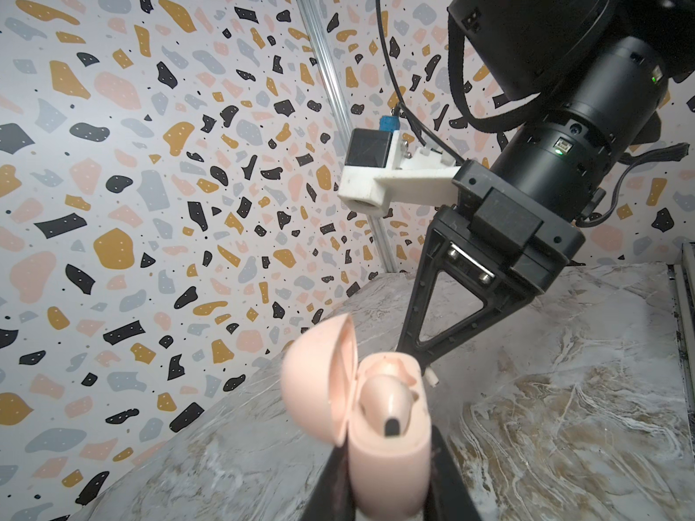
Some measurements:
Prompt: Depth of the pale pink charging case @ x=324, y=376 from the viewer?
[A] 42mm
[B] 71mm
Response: [B] 71mm

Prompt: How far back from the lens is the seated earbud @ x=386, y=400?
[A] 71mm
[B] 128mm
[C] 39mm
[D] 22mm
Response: [A] 71mm

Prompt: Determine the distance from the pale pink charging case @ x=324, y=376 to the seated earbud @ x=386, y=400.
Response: 16mm

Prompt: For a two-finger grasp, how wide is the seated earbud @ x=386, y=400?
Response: 13mm

